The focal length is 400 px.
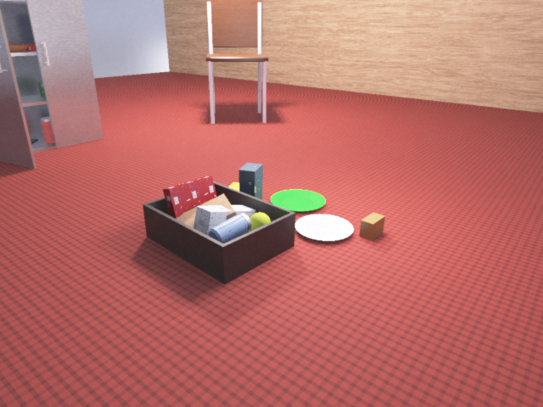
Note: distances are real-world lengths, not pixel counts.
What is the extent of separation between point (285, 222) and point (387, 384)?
1.844ft

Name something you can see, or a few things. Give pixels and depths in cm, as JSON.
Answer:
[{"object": "block", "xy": [372, 226], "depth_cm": 133.9}, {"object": "plate", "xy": [324, 227], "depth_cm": 143.7}, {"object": "jar", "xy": [231, 228], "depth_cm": 117.4}]

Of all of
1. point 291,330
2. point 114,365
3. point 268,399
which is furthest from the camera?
point 291,330

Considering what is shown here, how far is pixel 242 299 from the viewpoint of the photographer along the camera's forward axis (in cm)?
105.8

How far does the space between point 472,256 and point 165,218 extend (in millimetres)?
961

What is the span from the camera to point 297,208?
1.59 meters

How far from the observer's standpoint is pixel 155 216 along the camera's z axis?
128.0 cm

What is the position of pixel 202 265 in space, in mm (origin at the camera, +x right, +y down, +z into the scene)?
(-200, 181, 1171)

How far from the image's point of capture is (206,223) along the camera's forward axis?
4.018 feet

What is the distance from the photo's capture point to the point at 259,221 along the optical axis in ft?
4.08

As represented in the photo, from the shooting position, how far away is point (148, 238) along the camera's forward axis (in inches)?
53.28

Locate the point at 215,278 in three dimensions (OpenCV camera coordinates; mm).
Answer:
(-160, 213, 1143)

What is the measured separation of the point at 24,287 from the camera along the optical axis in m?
1.09

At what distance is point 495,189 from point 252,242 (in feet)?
4.11

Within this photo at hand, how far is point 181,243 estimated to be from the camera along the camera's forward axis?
1.22m

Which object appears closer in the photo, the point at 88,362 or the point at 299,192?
the point at 88,362

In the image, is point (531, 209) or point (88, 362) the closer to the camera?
point (88, 362)

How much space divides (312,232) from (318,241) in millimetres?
55
